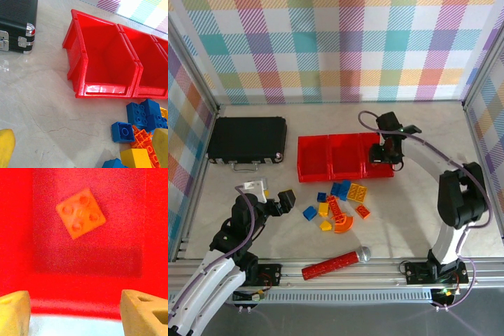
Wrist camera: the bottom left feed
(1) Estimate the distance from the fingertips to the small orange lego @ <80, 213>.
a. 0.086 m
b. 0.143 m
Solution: a
